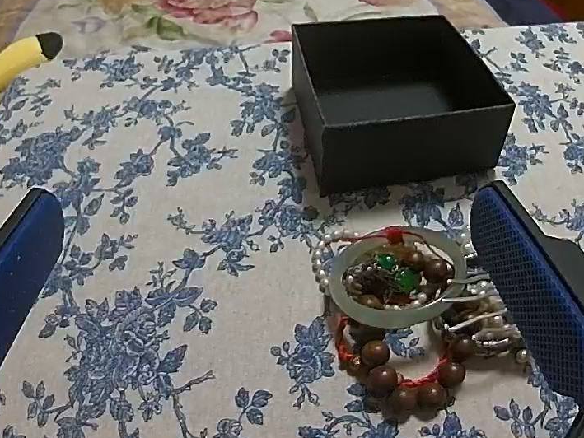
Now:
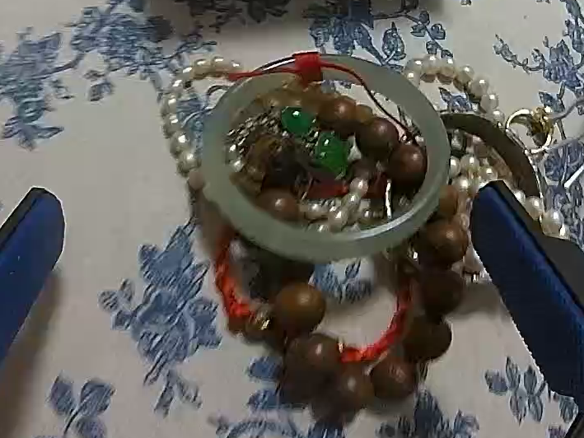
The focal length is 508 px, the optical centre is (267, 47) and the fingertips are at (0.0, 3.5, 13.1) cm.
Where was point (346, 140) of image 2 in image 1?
[417, 273]
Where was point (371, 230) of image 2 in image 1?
[420, 308]
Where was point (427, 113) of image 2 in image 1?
[461, 253]
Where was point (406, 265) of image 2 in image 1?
[445, 337]
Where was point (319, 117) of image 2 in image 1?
[401, 260]
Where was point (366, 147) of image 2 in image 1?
[428, 276]
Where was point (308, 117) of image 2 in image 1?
[395, 259]
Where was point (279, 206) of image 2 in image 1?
[370, 302]
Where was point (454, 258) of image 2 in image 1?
[475, 332]
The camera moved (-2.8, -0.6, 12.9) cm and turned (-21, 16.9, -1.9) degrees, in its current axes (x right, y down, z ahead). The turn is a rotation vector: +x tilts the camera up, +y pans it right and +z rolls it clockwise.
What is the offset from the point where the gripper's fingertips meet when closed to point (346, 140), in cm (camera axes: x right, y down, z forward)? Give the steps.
Same point in image 1: (417, 273)
Lens distortion: too large to triangulate
Depth: about 15.2 cm
Right of the camera = (x - centre x) * depth / focal length = (346 - 267) * 15.2 / 508 = 2.4 cm
Down from the camera = (y - centre y) * depth / focal length = (140 - 47) * 15.2 / 508 = 2.8 cm
From the fingertips = (right, down, depth) - fingertips = (2.4, 2.8, 15.2) - (0.0, 3.5, 13.1) = (2.4, -0.7, 2.1) cm
Between the fingers? no
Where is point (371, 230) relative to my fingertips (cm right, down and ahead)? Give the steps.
Same point in image 1: (420, 308)
Lens distortion: too large to triangulate
Depth: about 11.9 cm
Right of the camera: about 2.6 cm
Down from the camera: about 4.6 cm
From the fingertips = (right, down, depth) - fingertips = (2.6, 4.6, 11.9) - (0.0, 3.5, 13.1) = (2.6, 1.1, -1.2) cm
Between the fingers? maybe
